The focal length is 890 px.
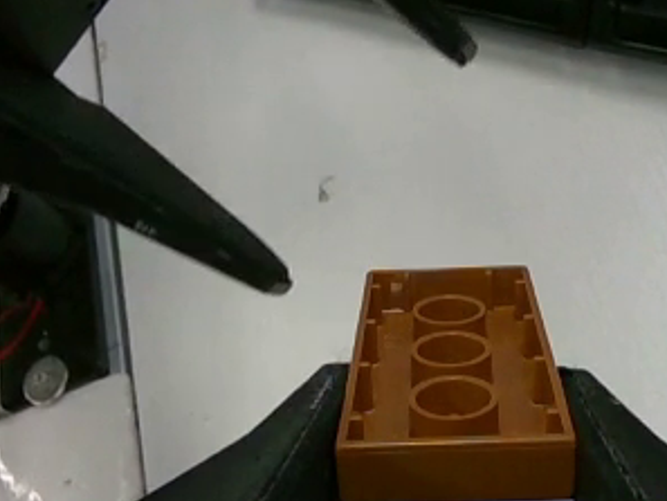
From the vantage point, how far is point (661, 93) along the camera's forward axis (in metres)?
0.473

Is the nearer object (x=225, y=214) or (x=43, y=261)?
(x=225, y=214)

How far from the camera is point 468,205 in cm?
49.1

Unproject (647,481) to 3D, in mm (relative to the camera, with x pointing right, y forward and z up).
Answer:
(33, 88, -24)

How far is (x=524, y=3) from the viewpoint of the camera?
0.485 meters

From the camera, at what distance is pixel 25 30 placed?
0.198 metres

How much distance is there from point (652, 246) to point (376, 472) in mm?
360

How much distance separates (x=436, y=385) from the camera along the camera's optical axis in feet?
0.423

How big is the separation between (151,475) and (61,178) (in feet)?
1.199

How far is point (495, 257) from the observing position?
0.471 m

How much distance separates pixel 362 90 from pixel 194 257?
15.50 inches

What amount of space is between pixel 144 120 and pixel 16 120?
18.31 inches

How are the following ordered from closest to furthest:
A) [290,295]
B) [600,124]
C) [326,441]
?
[326,441] → [600,124] → [290,295]

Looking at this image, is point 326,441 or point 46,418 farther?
point 46,418

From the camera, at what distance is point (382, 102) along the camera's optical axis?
1.786ft

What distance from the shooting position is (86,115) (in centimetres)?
18.5

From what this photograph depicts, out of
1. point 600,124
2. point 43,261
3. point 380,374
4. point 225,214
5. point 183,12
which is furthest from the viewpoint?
point 183,12

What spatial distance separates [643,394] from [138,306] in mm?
302

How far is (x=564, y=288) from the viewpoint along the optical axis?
0.448 metres

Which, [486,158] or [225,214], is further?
[486,158]

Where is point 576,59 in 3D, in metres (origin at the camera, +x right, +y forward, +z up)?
(0.141, 0.502, 0.111)

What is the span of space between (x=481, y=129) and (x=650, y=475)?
43.1 centimetres

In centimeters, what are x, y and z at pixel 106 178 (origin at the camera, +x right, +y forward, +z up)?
(-4.0, 16.6, 1.3)
